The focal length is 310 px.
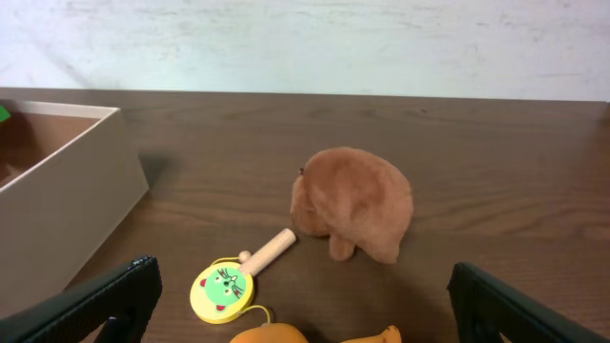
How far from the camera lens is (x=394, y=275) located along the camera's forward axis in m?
0.265

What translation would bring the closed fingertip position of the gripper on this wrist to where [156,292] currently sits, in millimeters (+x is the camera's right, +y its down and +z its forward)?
(-46, 4, 3)

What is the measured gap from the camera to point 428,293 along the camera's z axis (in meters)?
0.251

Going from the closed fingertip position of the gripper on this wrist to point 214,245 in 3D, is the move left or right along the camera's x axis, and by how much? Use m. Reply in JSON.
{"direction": "left", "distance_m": 0.082}

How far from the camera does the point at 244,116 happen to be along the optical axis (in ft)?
1.674

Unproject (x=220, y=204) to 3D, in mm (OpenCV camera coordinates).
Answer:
(-89, 37, 338)

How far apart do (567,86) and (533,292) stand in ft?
1.663

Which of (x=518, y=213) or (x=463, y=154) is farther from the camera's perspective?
(x=463, y=154)

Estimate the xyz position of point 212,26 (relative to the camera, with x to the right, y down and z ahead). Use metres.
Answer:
(-0.156, -0.249, 0.531)

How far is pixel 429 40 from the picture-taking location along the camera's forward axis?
0.531 m

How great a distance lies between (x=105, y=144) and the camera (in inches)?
10.94

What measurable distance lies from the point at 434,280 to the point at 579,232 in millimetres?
172

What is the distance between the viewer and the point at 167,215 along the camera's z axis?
32.3cm

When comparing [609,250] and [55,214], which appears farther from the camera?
[609,250]

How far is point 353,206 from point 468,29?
45.3 cm

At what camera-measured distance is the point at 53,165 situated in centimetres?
23.0

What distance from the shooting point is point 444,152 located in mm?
422

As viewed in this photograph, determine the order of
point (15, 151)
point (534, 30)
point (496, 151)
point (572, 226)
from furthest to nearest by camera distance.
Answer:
point (534, 30), point (496, 151), point (15, 151), point (572, 226)

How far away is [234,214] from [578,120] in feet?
1.877

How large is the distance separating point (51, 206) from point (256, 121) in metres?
0.308

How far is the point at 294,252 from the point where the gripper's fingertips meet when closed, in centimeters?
19.5

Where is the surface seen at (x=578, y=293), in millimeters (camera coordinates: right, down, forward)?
(226, 101, 251)

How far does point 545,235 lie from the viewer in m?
0.301

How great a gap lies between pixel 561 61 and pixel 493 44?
132 mm

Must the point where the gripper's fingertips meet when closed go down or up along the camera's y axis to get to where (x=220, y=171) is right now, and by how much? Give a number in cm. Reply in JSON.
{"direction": "up", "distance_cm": 3.4}

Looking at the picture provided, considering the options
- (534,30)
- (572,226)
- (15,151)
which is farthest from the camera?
(534,30)

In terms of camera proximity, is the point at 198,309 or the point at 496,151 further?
the point at 496,151
